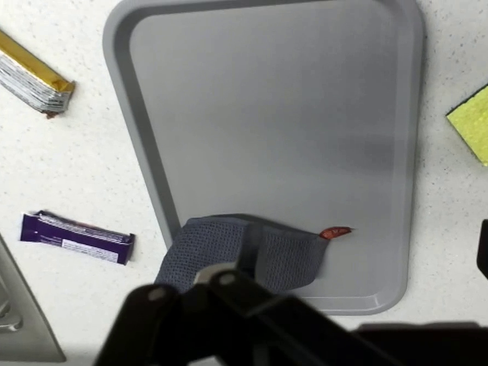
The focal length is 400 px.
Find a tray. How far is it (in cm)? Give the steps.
Location: (271, 120)
Endpoints: (138, 157), (415, 157)
Apparent span = 415 - 138 = 277 px
True span ≈ 30.3 cm
Distance from the camera = focal length * true span / apparent span = 400 * 30.3 / 277 = 43.8 cm
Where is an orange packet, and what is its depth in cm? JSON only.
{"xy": [11, 64], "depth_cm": 39.3}
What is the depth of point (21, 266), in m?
0.576
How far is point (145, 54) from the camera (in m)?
0.401
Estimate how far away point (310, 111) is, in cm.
41.9
